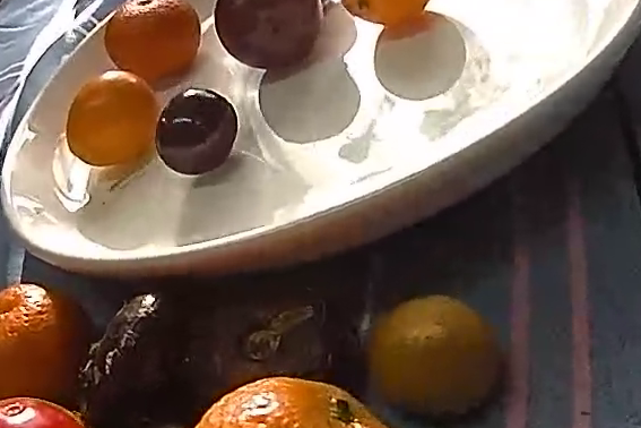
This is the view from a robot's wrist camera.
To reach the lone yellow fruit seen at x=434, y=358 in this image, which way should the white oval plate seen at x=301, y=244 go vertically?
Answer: down
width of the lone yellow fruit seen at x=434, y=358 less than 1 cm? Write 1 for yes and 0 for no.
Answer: 0
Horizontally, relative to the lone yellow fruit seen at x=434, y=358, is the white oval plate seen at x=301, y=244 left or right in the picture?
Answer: left
